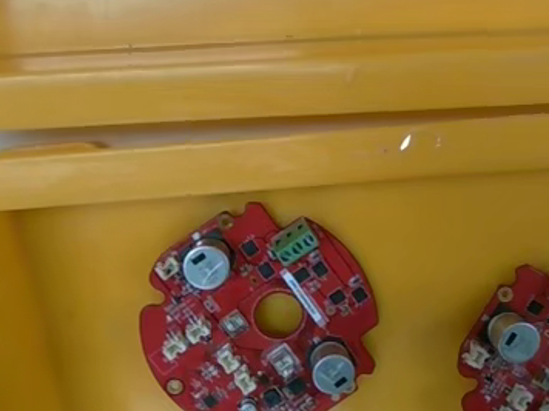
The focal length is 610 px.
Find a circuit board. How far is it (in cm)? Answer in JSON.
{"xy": [205, 342], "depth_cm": 23.6}
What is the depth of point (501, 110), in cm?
16.3
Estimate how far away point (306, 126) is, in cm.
16.5
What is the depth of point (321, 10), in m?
0.21
